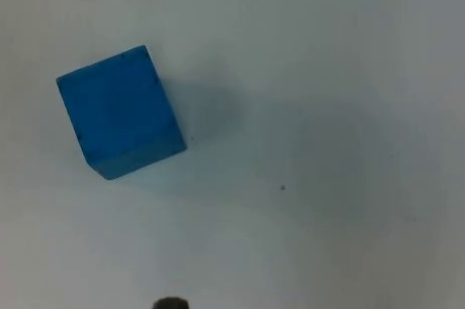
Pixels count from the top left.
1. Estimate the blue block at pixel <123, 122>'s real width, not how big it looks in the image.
The blue block at pixel <123, 122>: about 4.8 cm.
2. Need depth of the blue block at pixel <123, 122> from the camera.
It's about 30.8 cm away.
